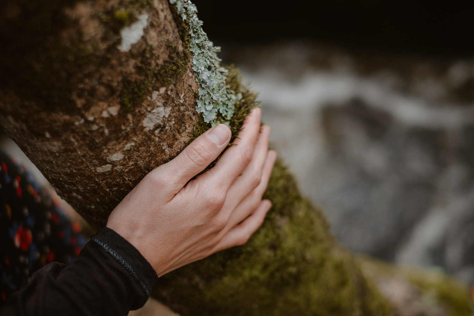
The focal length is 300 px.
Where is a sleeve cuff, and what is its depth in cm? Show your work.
Location: (127, 259)
Opposite edges: (101, 229), (152, 289)
Apparent size = √((152 - 101)² + (289 - 229)²) = 79 px
Actual size ≈ 6.8 cm
Distance = focal length × actual size / apparent size = 300 × 6.8 / 79 = 25.8 cm
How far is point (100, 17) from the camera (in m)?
0.210
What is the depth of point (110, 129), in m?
0.249
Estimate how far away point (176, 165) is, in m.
0.278
